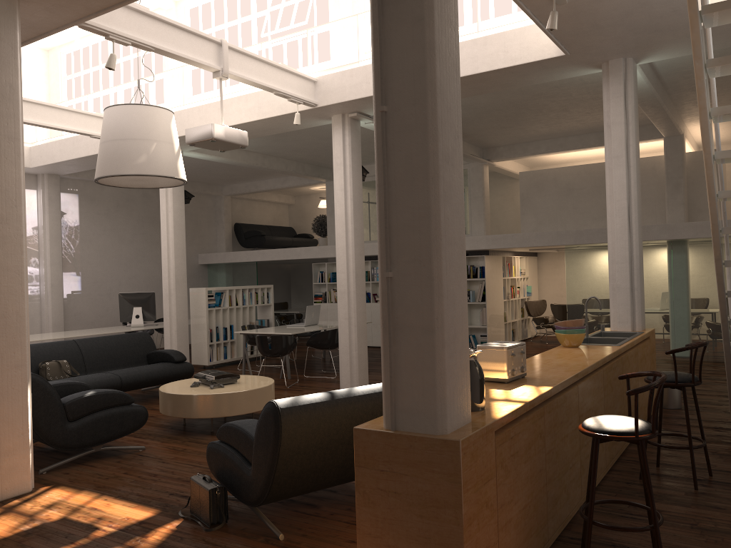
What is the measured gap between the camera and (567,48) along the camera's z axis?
8.43m

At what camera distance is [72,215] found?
57.4 ft

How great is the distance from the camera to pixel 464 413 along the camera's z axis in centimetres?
369

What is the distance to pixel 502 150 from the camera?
16474mm

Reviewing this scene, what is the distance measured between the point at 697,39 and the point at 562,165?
15183 mm

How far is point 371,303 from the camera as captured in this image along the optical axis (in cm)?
1814

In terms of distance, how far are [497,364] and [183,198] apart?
10817 millimetres

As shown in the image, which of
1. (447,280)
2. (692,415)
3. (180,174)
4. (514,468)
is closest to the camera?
(447,280)

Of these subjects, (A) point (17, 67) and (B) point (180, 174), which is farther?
(B) point (180, 174)

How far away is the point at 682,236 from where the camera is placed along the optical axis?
1343 cm

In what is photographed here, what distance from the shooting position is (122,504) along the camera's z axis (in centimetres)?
591

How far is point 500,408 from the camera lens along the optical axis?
13.5 feet

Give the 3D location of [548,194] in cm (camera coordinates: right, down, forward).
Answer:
(475, -206, 1641)

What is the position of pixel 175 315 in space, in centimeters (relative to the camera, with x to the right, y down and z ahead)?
(-419, 91, 1398)

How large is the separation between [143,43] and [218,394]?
4.55 meters

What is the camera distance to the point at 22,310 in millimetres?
6318

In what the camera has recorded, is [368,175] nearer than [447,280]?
No

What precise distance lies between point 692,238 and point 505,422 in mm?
11304

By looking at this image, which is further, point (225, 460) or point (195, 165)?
point (195, 165)

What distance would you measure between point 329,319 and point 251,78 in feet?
34.2

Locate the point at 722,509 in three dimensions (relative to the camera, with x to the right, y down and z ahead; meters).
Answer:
(3.00, 1.98, 5.32)

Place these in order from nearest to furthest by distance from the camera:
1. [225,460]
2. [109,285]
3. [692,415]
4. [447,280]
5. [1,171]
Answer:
[447,280], [225,460], [1,171], [692,415], [109,285]

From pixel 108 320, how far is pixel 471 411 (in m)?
16.5
